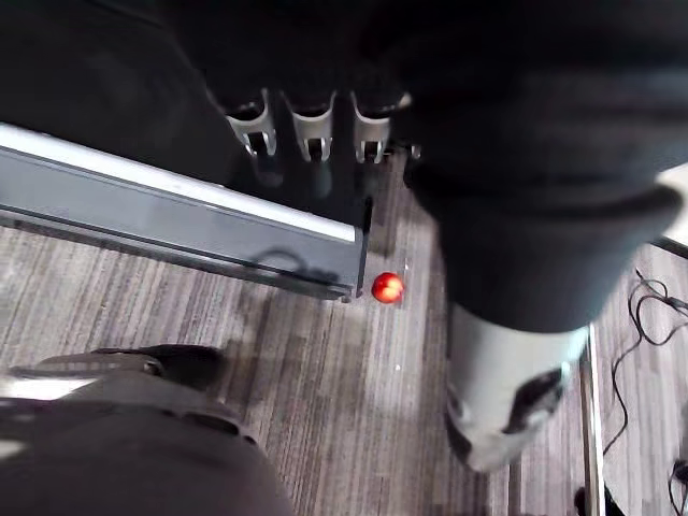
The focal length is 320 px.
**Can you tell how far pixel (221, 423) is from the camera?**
18.7 centimetres

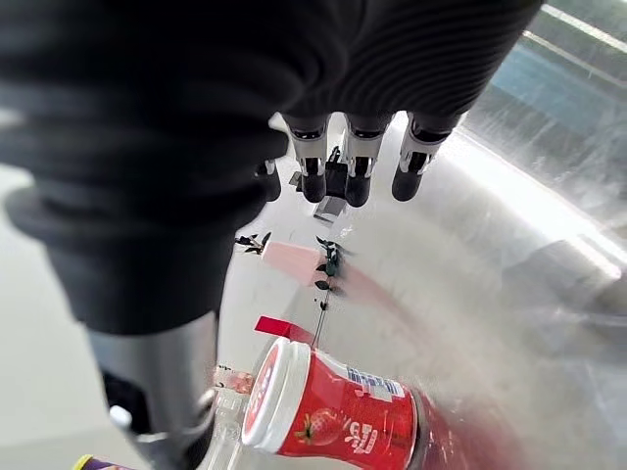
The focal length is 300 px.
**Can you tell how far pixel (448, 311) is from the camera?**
22.0 centimetres

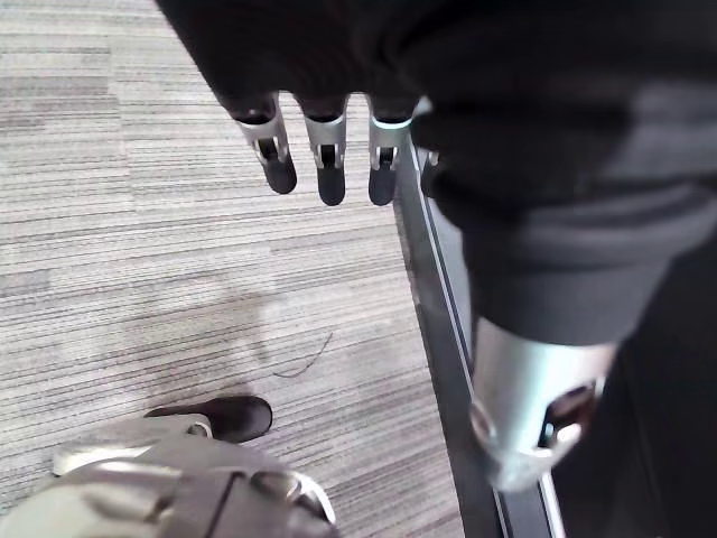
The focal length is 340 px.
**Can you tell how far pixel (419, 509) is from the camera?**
58.9 centimetres

